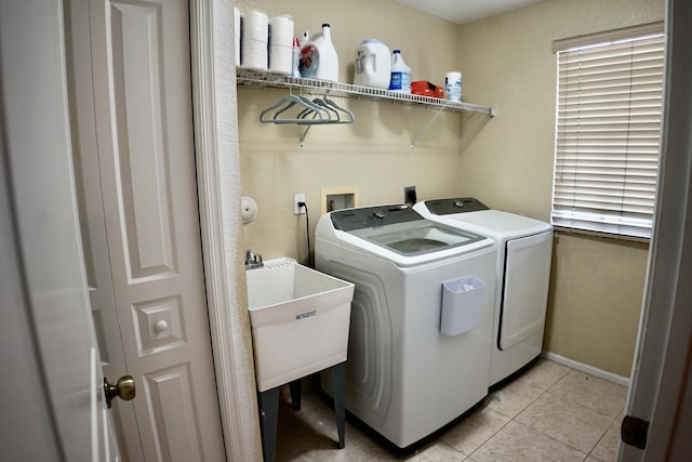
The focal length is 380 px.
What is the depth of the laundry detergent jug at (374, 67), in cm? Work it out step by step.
Endpoints: (372, 38), (372, 88)
True span ≈ 27.5 cm
Span in the image = 88 - 38 = 50 px
Distance from the camera = focal length * true span / span in the image = 380 * 27.5 / 50 = 209.0 cm
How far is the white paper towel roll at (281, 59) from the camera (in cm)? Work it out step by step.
Endpoints: (281, 44), (281, 73)
True span ≈ 12.5 cm
Span in the image = 73 - 44 = 29 px
Distance from the camera = focal length * true span / span in the image = 380 * 12.5 / 29 = 163.8 cm
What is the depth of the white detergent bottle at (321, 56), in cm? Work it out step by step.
Endpoints: (322, 23), (322, 80)
True span ≈ 27.9 cm
Span in the image = 80 - 23 = 57 px
Distance from the camera = focal length * true span / span in the image = 380 * 27.9 / 57 = 186.0 cm
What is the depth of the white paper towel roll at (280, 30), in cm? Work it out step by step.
Endpoints: (283, 14), (283, 45)
True span ≈ 13.2 cm
Span in the image = 45 - 14 = 31 px
Distance from the camera = focal length * true span / span in the image = 380 * 13.2 / 31 = 161.8 cm
